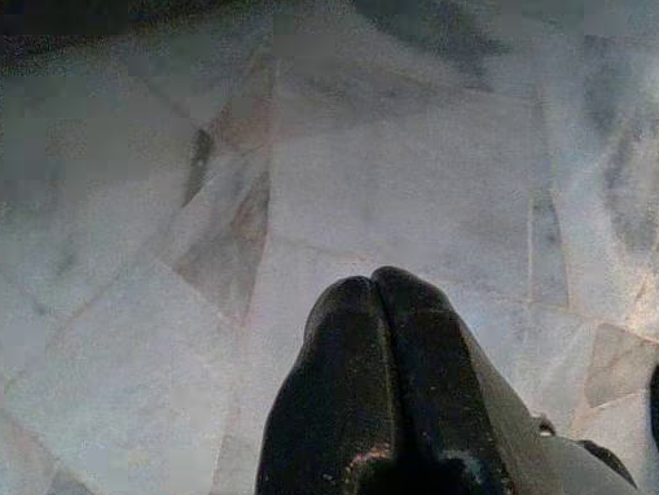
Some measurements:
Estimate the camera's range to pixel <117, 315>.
Approx. 70.3 cm
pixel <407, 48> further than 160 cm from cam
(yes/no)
No
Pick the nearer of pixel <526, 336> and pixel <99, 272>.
Pixel <526, 336>
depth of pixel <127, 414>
Approx. 68.5 cm
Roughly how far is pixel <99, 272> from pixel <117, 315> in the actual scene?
Approx. 6.5 cm
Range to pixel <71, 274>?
Approx. 72.6 cm
